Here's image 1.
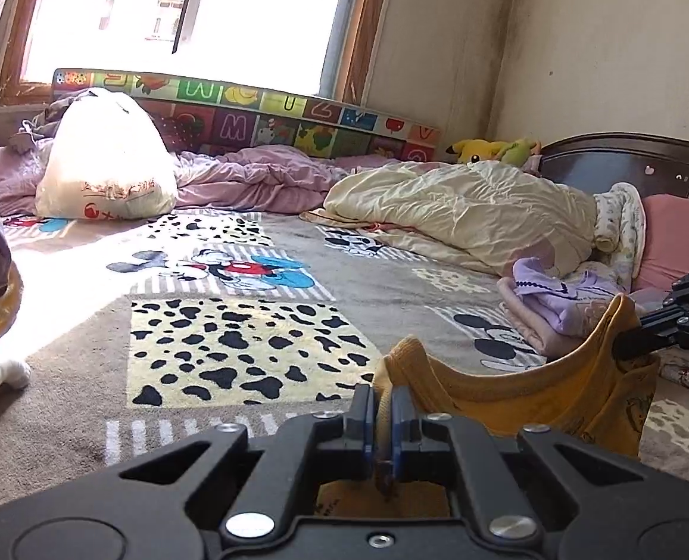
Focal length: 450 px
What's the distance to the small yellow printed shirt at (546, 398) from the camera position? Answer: Depth: 207 mm.
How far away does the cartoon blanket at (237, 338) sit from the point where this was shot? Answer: I'd say 525 mm.
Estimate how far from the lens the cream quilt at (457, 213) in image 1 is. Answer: 1139 mm.
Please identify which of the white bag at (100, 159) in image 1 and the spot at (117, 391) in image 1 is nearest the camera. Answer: The spot at (117, 391) in image 1 is closer to the camera.
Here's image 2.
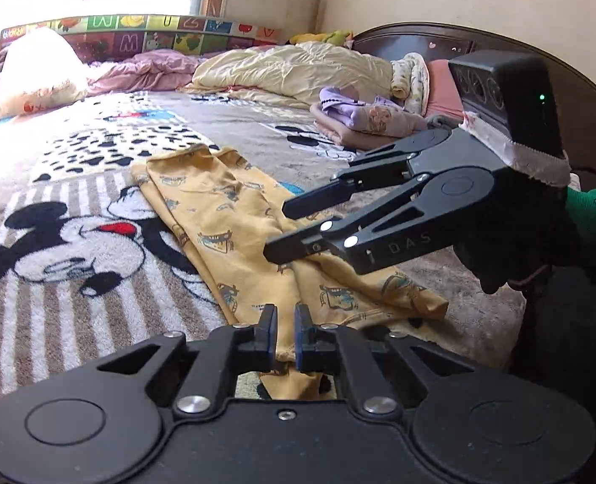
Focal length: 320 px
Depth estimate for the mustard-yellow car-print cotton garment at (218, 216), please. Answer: Depth: 272 mm.
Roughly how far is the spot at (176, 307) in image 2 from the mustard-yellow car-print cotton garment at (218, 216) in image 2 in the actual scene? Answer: Around 104 mm, point to point.
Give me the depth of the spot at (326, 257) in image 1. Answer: The spot at (326, 257) in image 1 sits about 998 mm away.
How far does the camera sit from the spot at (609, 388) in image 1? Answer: It's about 224 mm away.
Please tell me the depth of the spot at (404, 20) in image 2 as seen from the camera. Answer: 1345 mm.
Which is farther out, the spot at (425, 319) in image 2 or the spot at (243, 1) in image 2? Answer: Looks like the spot at (243, 1) in image 2.
